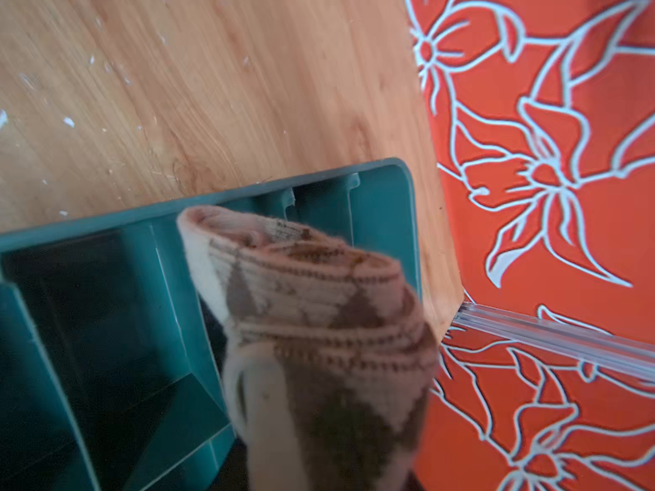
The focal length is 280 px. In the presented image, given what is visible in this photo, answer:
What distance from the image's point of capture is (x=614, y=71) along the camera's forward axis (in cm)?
30.6

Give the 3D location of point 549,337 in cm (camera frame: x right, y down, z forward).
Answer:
(38.4, 14.9, 51.4)

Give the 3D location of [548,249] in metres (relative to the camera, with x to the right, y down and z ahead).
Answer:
(0.338, 0.005, 0.450)

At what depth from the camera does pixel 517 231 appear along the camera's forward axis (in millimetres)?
464

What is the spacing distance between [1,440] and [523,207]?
0.569m

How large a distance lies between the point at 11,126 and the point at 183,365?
0.164 meters

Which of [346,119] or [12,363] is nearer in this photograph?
[12,363]

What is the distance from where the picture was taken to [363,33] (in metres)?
0.306

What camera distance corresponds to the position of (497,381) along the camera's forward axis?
50.2 centimetres

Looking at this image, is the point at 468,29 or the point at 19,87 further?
the point at 468,29

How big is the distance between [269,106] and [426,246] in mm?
308

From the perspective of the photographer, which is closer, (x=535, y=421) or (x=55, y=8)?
(x=55, y=8)

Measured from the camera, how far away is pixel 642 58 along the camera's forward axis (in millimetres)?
291

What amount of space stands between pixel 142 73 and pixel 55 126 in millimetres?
58

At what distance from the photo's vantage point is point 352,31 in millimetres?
294

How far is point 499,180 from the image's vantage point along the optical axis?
1.431 ft

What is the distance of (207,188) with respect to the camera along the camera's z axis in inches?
8.03

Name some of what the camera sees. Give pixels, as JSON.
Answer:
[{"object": "rolled argyle sock", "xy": [313, 342]}, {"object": "dark green divided tray", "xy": [49, 237]}]
